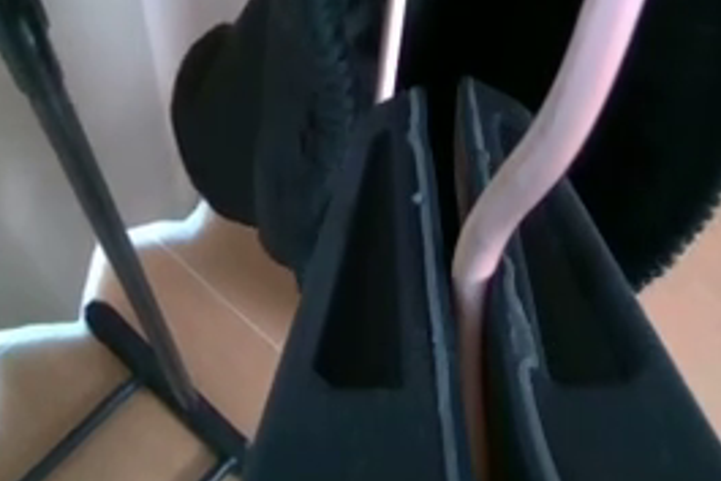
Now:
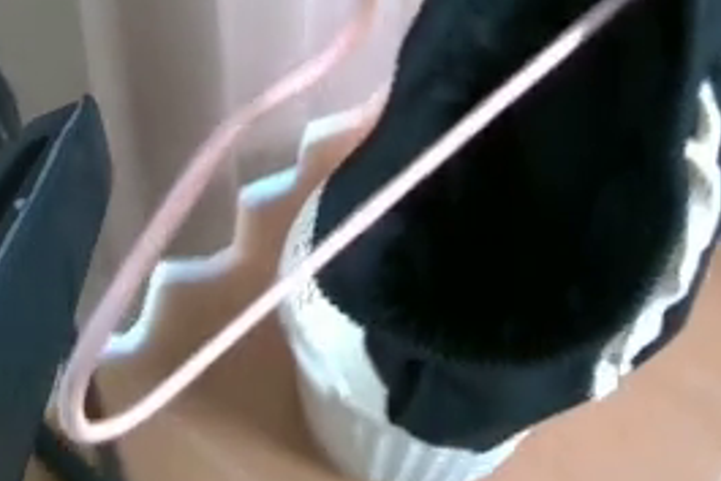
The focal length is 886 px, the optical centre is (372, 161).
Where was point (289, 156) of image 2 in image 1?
hidden
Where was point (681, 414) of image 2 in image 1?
out of view
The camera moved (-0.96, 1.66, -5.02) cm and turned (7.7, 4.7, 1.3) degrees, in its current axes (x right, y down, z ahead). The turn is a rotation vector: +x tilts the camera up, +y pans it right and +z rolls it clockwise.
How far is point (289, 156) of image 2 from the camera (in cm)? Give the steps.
Match in image 1: hidden, so can't triangulate
Depth by eye ≈ 151.0 cm
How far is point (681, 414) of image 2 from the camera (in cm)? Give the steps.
Match in image 1: out of view, so can't triangulate
Depth by eye ≈ 138.9 cm
